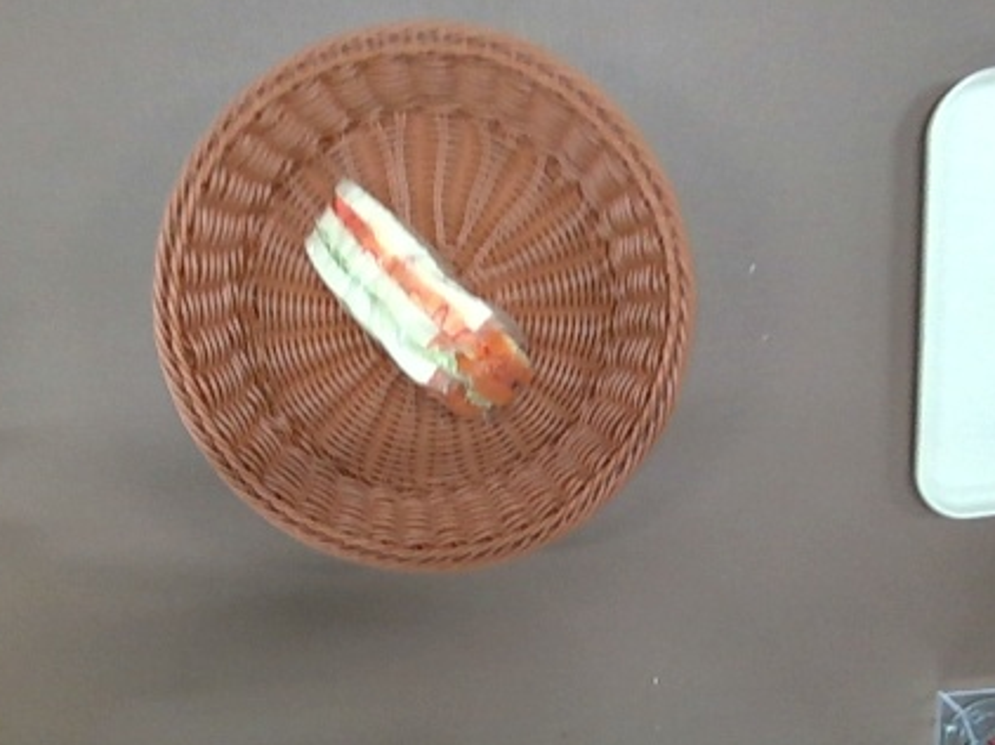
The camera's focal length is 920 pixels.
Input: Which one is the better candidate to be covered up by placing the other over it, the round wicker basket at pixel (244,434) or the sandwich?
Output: the sandwich
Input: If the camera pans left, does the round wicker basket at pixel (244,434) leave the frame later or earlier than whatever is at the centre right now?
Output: later
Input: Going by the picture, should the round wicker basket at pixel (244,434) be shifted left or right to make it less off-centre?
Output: right
